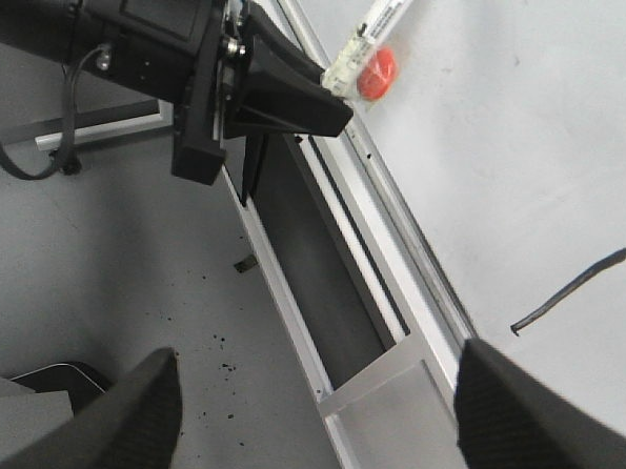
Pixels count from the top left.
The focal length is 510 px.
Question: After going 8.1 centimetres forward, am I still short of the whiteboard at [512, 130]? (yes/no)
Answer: Yes.

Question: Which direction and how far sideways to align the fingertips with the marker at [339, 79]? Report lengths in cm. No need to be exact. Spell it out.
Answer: One centimetre right.

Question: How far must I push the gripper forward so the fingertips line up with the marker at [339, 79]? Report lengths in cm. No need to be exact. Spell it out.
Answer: Nineteen centimetres.

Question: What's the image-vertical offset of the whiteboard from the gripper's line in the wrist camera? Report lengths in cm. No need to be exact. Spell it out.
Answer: Four centimetres up.

